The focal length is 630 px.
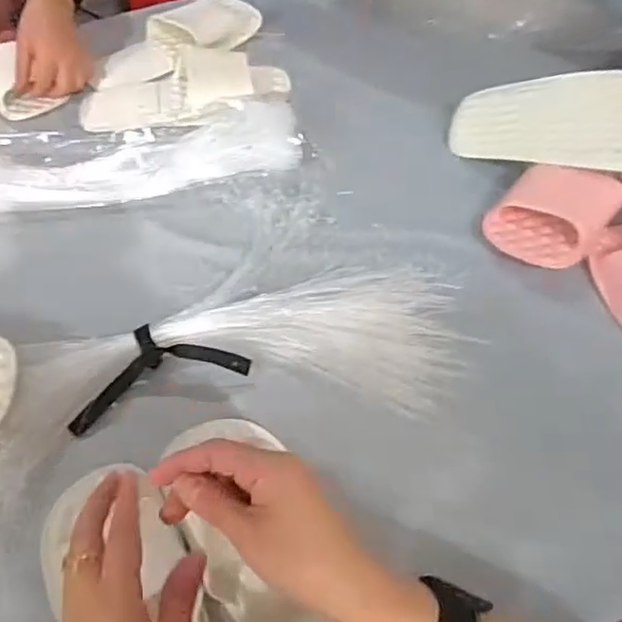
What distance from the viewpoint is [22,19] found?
71.9 cm

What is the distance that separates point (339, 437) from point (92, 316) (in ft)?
0.887

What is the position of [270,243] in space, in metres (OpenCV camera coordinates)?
(-0.044, -0.069, 0.635)

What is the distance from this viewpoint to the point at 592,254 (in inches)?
26.24

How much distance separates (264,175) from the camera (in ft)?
2.292

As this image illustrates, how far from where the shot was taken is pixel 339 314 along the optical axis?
0.588 meters

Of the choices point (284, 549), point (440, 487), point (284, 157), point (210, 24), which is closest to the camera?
point (284, 549)

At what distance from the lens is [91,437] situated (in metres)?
0.506

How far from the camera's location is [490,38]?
91.4cm

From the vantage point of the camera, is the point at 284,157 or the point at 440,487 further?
the point at 284,157

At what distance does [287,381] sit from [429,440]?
12.3 centimetres

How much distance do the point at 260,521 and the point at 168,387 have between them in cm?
23.7

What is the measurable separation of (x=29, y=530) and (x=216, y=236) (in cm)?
33.1

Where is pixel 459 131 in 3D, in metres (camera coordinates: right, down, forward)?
(0.167, -0.210, 0.752)

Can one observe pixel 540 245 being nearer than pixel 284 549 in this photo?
No

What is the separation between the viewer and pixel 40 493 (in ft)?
1.533

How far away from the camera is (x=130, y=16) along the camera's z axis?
0.926 meters

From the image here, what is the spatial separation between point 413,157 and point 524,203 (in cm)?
16.8

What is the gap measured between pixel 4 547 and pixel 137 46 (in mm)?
695

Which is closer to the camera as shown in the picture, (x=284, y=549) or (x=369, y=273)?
(x=284, y=549)

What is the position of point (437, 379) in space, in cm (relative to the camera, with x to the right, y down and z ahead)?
(10.1, 5.6, 54.7)

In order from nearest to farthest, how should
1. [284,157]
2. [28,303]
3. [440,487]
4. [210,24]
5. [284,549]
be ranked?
[284,549] < [440,487] < [28,303] < [284,157] < [210,24]

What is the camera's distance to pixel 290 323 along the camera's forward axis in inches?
22.58
